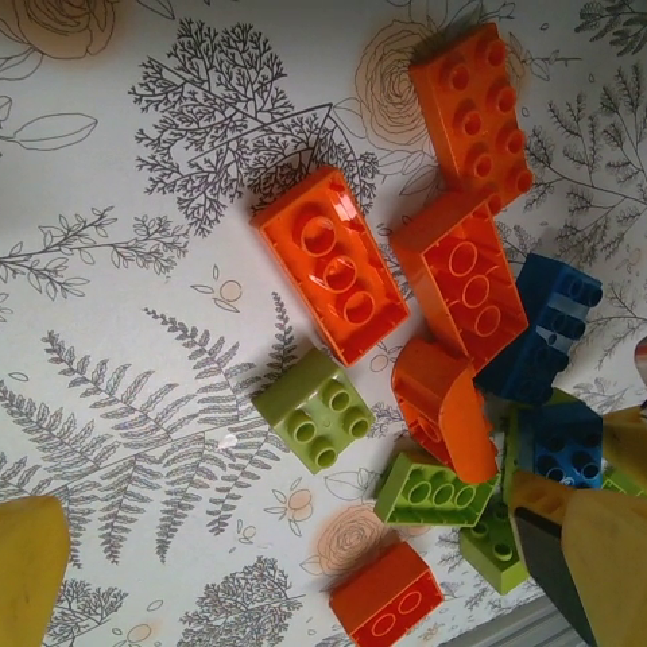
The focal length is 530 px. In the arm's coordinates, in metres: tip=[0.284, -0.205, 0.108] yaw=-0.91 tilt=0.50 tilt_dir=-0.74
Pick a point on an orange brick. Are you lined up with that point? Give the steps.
Orange brick: pixel (314, 228)
Going straight down, the gripper lands at: (176, 341)
Gap right in the picture ~ 0.046 m
Gap up in the picture ~ 0.034 m
Picture right, in the arm's axes = (cos(yaw), sin(yaw)) = (cos(-0.91), sin(-0.91)) = (0.614, -0.790)
Picture up, in the arm's axes = (-sin(yaw), cos(yaw)) = (0.790, 0.614)
Move = gap right * picture right + gap up * picture up = 0.046 * (0.614, -0.790) + 0.034 * (0.790, 0.614) = (0.055, -0.015) m
Target = tip + move = (0.284, -0.205) + (0.055, -0.015) = (0.339, -0.220) m
Distance to move = sqrt(0.055**2 + (-0.015)**2) = 0.057 m
Lined up (within 0.02 m)? 0.057 >= 0.02, so no
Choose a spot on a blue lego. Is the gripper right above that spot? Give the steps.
Blue lego: pixel (560, 295)
Going straight down, the gripper lands at: (176, 341)
Gap right in the picture ~ 0.158 m
Gap up in the picture ~ -0.005 m (measured parallel to the ground, though from here the point appears above the landing spot)
Picture right, in the arm's axes = (cos(yaw), sin(yaw)) = (cos(-0.91), sin(-0.91)) = (0.614, -0.790)
Picture up, in the arm's axes = (-sin(yaw), cos(yaw)) = (0.790, 0.614)
Move = gap right * picture right + gap up * picture up = 0.158 * (0.614, -0.790) + (-0.005) * (0.790, 0.614) = (0.093, -0.128) m
Target = tip + move = (0.284, -0.205) + (0.093, -0.128) = (0.377, -0.333) m
Distance to move = sqrt(0.093**2 + (-0.128)**2) = 0.158 m
Lined up (within 0.02 m)? 0.158 >= 0.02, so no
